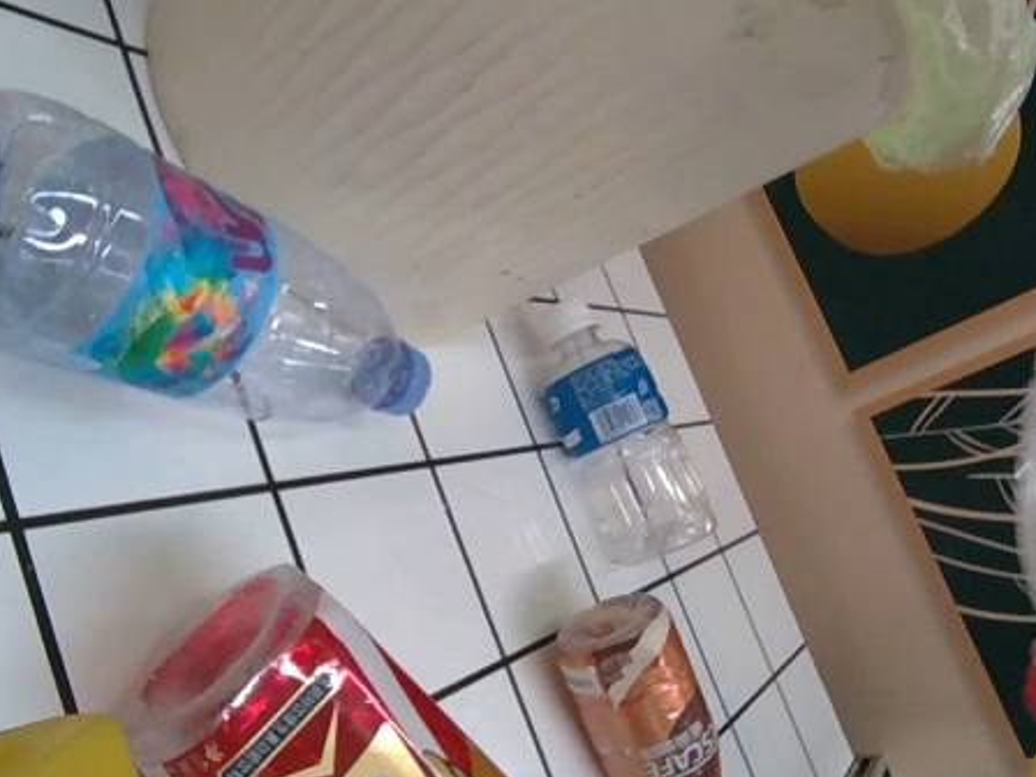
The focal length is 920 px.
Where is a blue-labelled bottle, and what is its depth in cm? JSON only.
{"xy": [47, 239], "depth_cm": 24.6}
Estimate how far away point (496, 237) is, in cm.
36.7
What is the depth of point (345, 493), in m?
0.38
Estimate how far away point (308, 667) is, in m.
0.24
